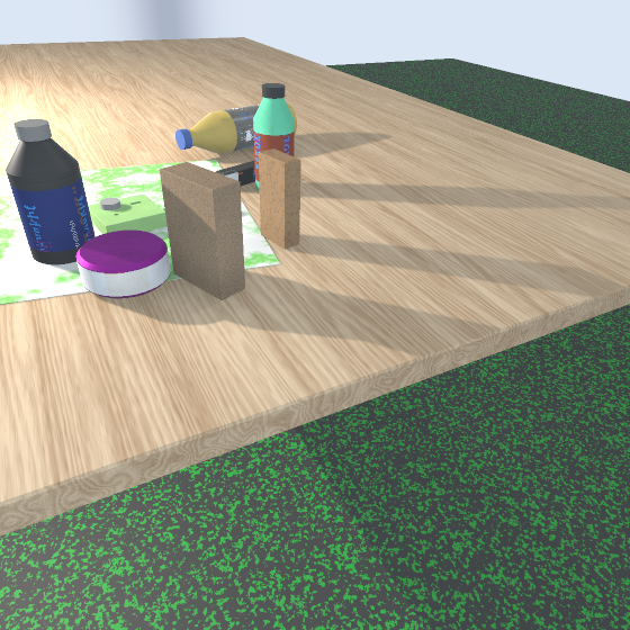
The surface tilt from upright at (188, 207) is 0 degrees.
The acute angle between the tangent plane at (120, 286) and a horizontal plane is 90 degrees.
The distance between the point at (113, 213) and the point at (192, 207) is 19.8 centimeters.
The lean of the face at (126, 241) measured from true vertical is 90 degrees.
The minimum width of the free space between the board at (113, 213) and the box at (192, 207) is 10.4 centimeters.
